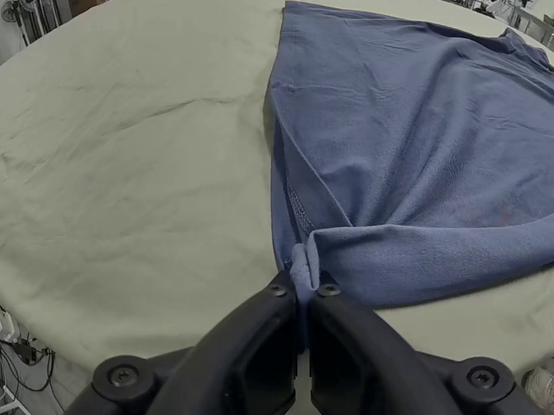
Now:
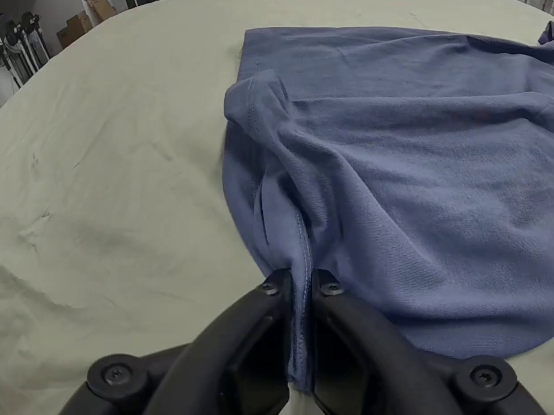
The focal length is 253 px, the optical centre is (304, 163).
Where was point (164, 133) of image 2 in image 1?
[240, 36]
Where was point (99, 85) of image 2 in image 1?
[170, 18]
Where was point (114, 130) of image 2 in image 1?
[199, 34]
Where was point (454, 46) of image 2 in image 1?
[416, 27]
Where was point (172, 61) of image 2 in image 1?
[231, 11]
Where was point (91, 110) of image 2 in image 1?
[171, 27]
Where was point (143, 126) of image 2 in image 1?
[223, 33]
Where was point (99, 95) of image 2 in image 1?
[174, 21]
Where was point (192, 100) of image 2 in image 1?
[254, 27]
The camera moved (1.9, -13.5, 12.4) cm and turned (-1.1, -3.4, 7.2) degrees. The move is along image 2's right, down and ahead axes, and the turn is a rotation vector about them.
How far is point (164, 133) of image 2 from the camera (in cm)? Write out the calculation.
Match in image 1: (240, 36)
Lens distortion: too large to triangulate
Depth by eye ~ 16.8 cm
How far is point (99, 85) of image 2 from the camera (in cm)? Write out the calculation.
Match in image 1: (170, 18)
Lens distortion: too large to triangulate
Depth by eye ~ 25.1 cm
